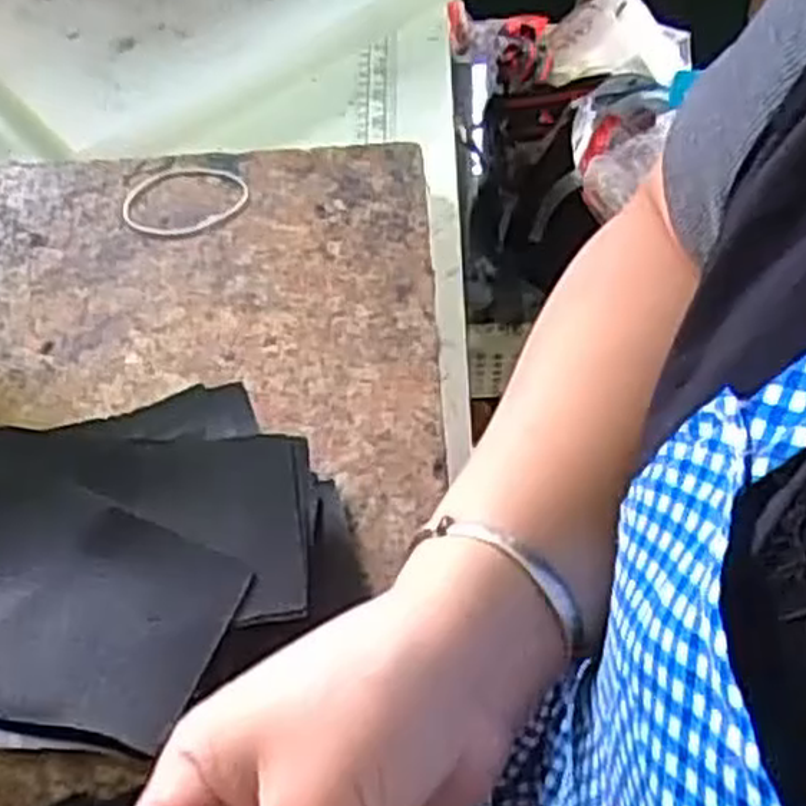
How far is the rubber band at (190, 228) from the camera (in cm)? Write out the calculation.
Endpoints: (120, 216), (250, 187)
Real span ≈ 7.0 cm
Span in the image = √((250 − 120)² + (216 − 187)²) = 133 px
Focal length ≈ 1020 px
Distance = focal length × real span / span in the image = 1020 × 7.0 / 133 = 53.7 cm
